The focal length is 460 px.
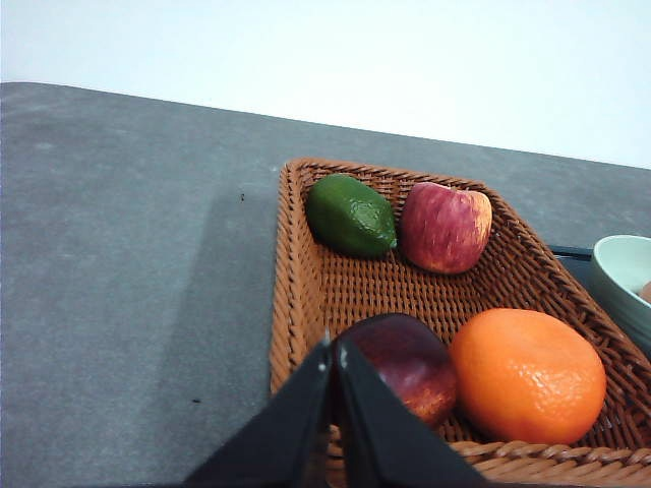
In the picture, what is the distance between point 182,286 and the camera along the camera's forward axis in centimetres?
33.0

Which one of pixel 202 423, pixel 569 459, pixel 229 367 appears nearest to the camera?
pixel 569 459

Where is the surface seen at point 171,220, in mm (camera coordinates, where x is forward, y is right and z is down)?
(403, -146, -20)

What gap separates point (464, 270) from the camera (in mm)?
361

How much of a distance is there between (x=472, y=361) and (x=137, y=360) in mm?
186

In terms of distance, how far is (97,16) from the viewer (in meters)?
0.610

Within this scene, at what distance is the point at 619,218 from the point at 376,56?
396 mm

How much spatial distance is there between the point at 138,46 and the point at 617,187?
72.8 centimetres

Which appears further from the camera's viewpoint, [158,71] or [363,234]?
[158,71]

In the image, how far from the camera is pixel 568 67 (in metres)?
0.709

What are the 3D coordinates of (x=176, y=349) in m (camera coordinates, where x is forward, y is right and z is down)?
(0.279, -0.097, 0.064)

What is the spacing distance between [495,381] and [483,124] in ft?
1.995

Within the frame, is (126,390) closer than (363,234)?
Yes

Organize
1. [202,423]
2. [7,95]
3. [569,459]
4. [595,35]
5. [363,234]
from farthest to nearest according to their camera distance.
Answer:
[595,35] → [7,95] → [363,234] → [202,423] → [569,459]

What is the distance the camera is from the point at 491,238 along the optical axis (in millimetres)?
387

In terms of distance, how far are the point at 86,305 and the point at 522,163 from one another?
649 mm

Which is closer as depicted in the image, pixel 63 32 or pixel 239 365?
pixel 239 365

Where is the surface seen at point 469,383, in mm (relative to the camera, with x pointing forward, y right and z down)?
(229, 64, 69)

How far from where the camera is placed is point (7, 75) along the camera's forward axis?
0.638 meters

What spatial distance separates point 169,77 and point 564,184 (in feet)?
1.931

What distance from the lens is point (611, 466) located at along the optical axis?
18.5 centimetres

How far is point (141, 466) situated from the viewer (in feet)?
0.703

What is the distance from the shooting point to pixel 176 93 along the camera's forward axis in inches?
26.53
